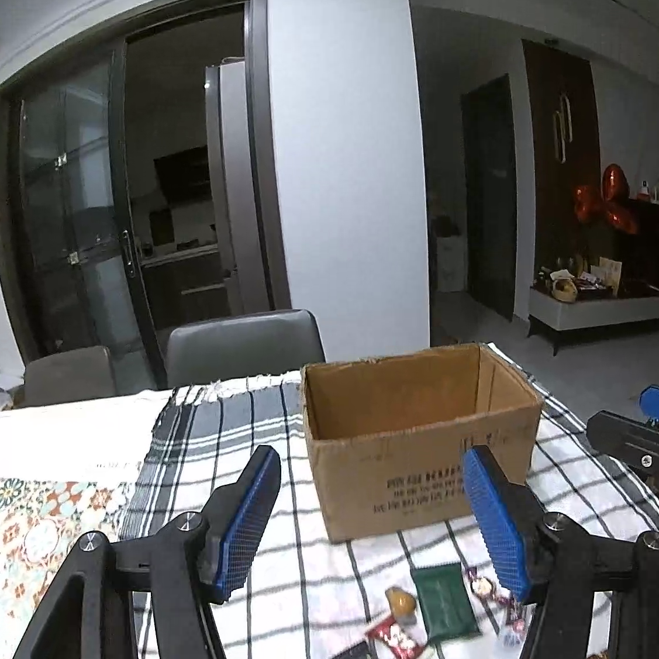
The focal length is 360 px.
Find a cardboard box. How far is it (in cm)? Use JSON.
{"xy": [387, 451], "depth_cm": 30.9}
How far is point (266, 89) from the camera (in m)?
1.061
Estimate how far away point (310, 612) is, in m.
0.284
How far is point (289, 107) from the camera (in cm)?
110.7
